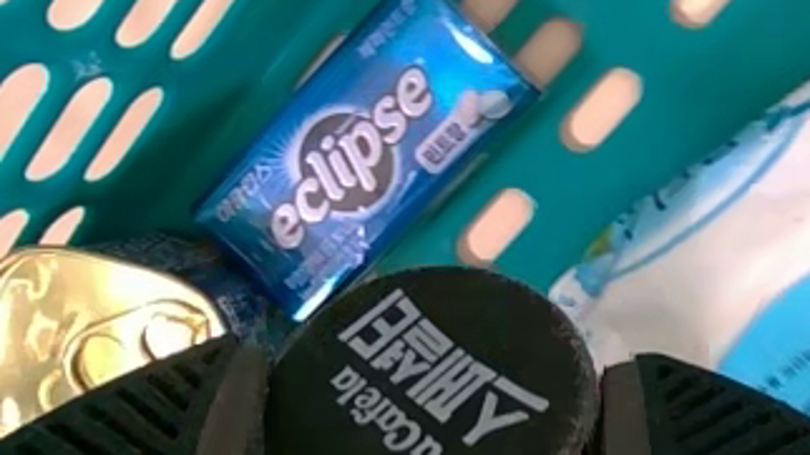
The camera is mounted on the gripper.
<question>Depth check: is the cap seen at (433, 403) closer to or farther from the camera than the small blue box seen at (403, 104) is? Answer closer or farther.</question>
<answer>Closer.</answer>
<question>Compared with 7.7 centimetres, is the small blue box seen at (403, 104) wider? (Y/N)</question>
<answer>N.</answer>
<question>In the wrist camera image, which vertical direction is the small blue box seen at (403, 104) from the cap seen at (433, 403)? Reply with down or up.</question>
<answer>Up.</answer>
